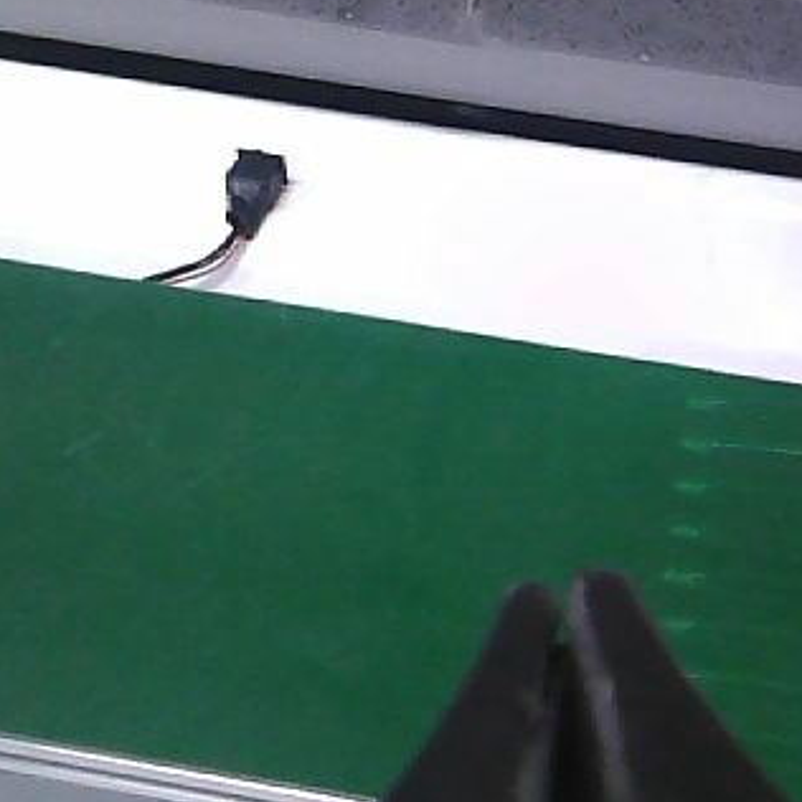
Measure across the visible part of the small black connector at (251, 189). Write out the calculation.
Physical span ≈ 3.7 cm
Edges: (233, 227), (271, 152)
Apparent span = √((271 - 233)² + (227 - 152)²) = 84 px
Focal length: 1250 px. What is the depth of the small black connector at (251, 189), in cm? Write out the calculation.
Distance from the camera = focal length × physical span / apparent span = 1250 × 3.7 / 84 = 55.1 cm
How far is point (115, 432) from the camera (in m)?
0.361
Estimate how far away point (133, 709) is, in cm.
30.9
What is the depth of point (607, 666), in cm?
9.3
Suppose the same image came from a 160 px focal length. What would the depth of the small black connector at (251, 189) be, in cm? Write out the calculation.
Distance from the camera = focal length × physical span / apparent span = 160 × 3.7 / 84 = 7.0 cm
